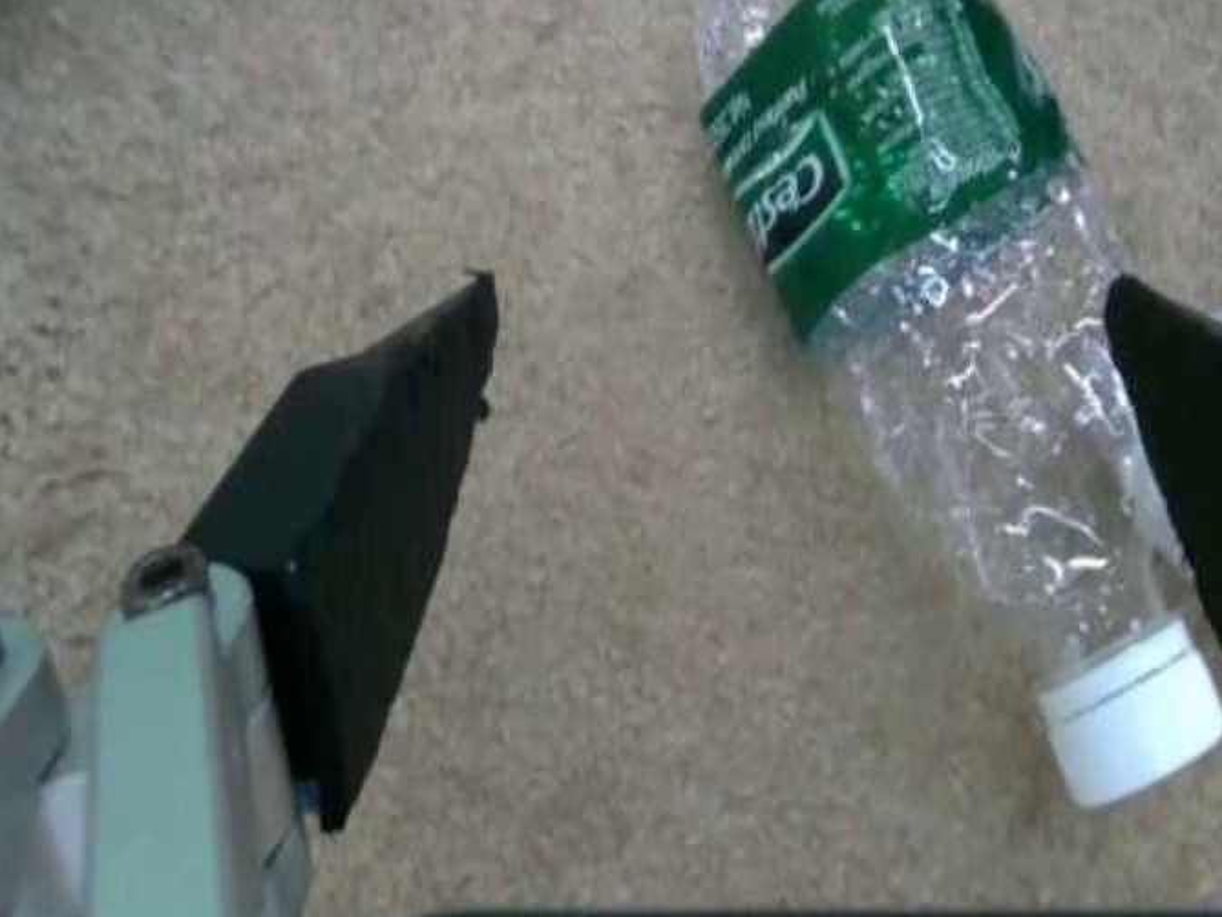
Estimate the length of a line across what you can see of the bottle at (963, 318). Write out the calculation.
True size ≈ 7.0 cm
Edge pixels: (833, 384), (1116, 242)
Apparent size = √((1116 - 833)² + (384 - 242)²) = 317 px
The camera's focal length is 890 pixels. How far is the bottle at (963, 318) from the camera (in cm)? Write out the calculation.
Distance = focal length × true size / apparent size = 890 × 7.0 / 317 = 19.7 cm
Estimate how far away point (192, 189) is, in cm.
20.3
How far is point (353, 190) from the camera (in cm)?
21.1
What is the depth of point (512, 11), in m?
0.24
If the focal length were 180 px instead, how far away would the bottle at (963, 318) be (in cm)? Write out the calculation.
Distance = focal length × true size / apparent size = 180 × 7.0 / 317 = 4.0 cm
